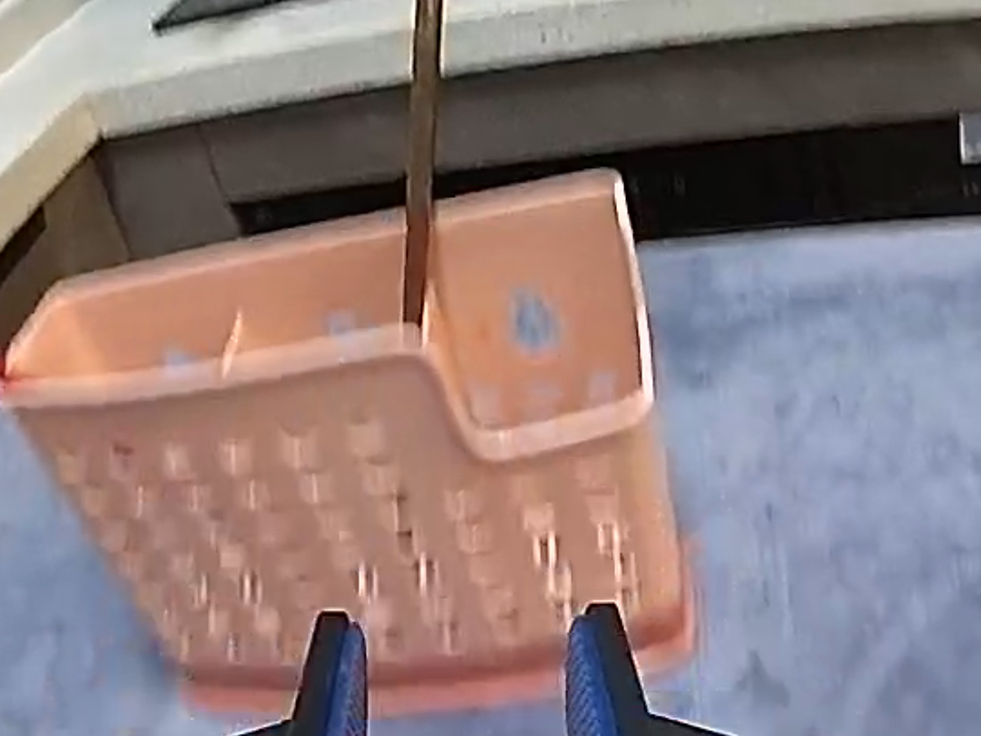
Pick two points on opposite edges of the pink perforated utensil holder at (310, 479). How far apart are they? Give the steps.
True size ≈ 15.6 cm
Edge pixels: (299, 232), (394, 703)
Size in pixels = sqrt((394 - 299)^2 + (703 - 232)^2) = 480 px
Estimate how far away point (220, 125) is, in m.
0.818
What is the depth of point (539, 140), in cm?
79.4
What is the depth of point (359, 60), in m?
0.765
